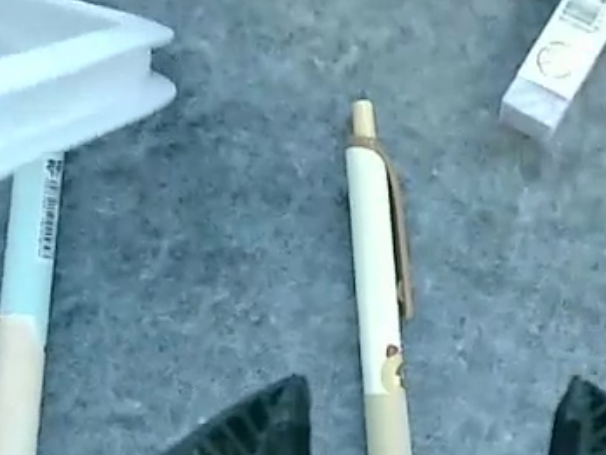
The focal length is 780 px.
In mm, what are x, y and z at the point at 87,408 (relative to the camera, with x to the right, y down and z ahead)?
(-56, 48, 211)

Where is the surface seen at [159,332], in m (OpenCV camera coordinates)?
(-0.038, 0.028, 0.212)

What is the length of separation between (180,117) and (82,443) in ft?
0.298

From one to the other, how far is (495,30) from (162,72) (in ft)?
0.306

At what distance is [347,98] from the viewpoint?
216 mm

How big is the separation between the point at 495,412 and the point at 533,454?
0.046ft

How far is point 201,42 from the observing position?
225 mm

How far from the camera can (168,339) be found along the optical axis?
0.211m

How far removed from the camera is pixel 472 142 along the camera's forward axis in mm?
209

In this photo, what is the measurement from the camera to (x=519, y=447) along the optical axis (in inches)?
7.63

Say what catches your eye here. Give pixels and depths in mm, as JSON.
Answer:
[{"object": "pen", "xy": [373, 356], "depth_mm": 194}, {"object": "small box", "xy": [582, 0], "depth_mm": 195}]

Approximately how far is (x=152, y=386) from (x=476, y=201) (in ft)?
0.324

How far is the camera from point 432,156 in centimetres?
21.0

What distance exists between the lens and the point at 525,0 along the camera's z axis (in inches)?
8.45

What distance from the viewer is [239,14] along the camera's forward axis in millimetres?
225
